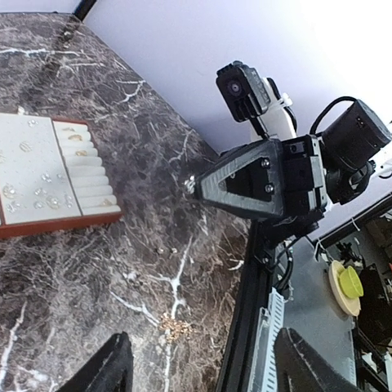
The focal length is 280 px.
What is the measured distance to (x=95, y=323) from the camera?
0.826 ft

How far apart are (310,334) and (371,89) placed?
0.60 meters

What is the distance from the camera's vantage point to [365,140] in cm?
23.5

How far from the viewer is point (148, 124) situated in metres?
0.55

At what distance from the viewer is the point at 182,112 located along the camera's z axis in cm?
74.6

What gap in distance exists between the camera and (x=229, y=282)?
44.1 cm

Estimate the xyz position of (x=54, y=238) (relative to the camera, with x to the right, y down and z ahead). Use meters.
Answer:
(-0.152, 0.046, 0.273)

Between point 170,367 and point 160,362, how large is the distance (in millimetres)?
14

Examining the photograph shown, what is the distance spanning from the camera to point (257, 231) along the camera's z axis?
58.7 centimetres

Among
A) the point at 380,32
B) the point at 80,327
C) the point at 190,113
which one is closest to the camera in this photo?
the point at 80,327

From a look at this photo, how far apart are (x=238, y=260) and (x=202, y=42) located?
1.758ft

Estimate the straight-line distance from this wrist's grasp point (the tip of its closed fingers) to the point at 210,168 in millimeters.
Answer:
136

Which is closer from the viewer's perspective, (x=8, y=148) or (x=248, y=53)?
(x=8, y=148)

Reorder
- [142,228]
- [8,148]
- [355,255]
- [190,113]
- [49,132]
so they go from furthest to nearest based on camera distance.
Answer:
[355,255], [190,113], [142,228], [49,132], [8,148]

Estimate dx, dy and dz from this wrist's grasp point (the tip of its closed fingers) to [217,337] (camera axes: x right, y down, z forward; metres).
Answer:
(0.026, 0.140, 0.260)

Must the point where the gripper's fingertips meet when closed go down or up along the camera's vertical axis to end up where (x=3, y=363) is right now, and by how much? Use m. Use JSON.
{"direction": "down", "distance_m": 0.084}

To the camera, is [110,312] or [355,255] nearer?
[110,312]

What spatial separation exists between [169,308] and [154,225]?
122 mm

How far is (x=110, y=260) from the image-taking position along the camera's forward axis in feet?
1.02

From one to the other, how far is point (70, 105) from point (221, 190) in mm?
332

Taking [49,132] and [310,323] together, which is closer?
[49,132]

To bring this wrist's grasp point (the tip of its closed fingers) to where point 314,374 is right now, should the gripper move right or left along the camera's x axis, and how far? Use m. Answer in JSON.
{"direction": "right", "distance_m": 0.029}

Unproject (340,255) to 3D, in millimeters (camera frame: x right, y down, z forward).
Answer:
(2230, 915, 3887)

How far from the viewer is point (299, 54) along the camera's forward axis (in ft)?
1.95

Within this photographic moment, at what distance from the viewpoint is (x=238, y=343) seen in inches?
14.64

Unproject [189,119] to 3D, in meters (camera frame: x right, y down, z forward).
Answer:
(-0.019, -0.207, 0.743)

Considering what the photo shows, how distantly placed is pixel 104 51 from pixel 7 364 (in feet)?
2.17
